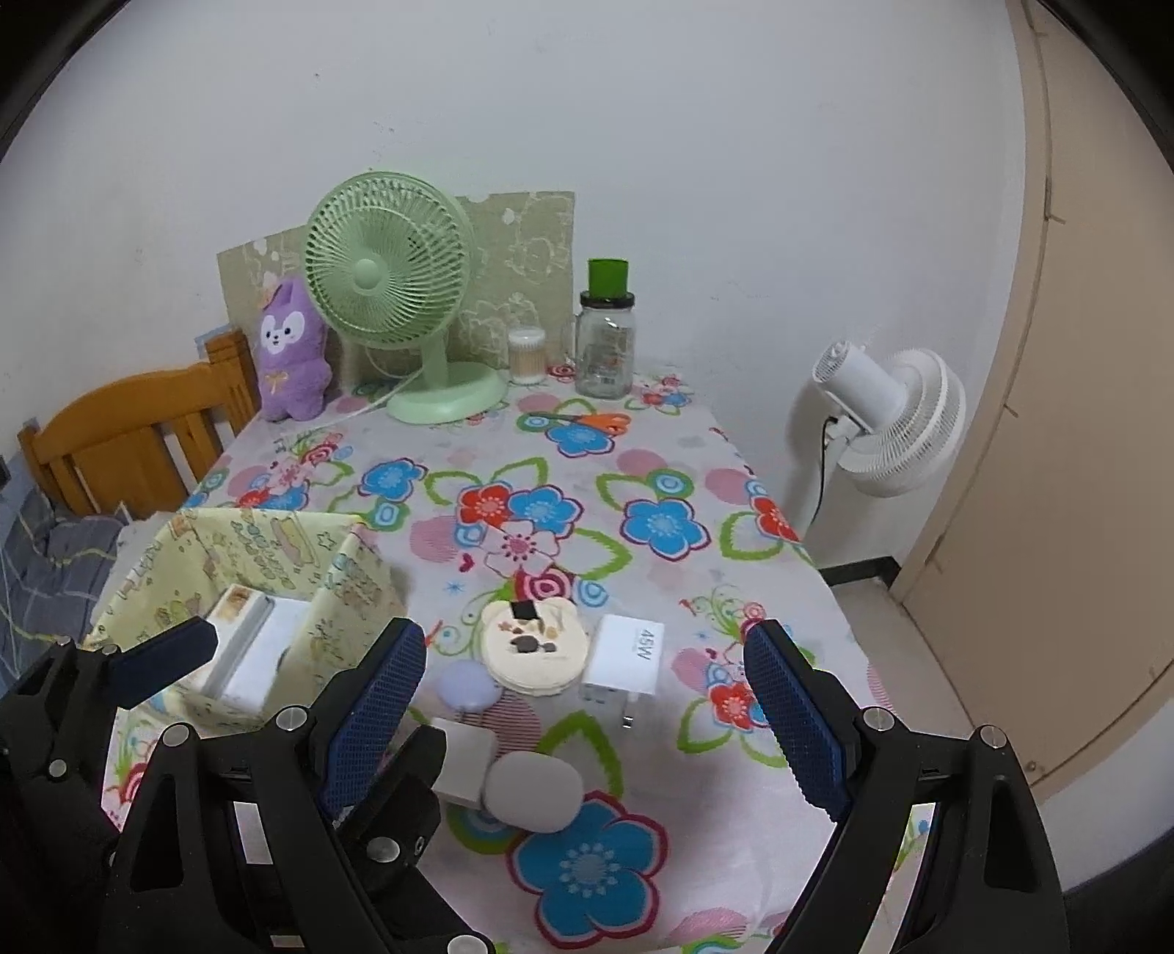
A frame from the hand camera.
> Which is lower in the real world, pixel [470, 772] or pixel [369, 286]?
Pixel [470, 772]
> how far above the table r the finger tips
0.157 meters
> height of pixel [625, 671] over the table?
0.025 meters
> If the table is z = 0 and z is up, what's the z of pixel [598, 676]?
0.025 meters
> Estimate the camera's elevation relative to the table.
0.266 meters
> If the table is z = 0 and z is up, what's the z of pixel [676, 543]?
0.000 meters
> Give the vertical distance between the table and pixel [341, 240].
0.250 meters
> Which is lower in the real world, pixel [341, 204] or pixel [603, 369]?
Pixel [603, 369]
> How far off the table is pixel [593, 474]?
0.000 meters
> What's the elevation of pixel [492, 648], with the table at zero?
0.016 meters
